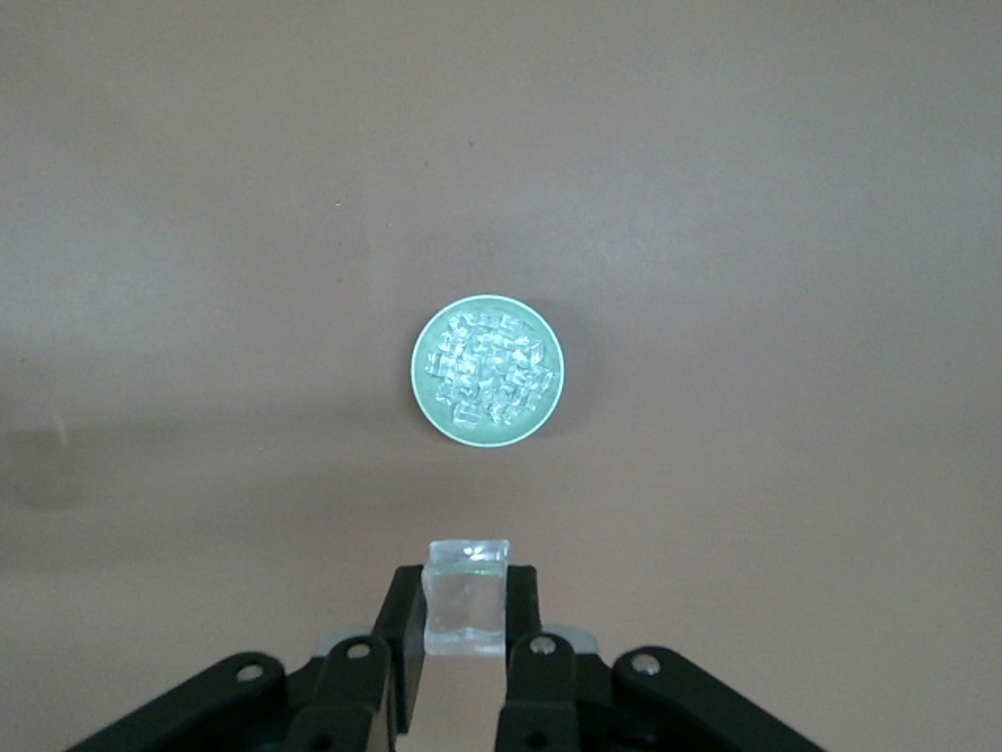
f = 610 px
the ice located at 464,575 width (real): 2 cm
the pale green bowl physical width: 14 cm
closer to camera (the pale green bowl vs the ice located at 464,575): the ice
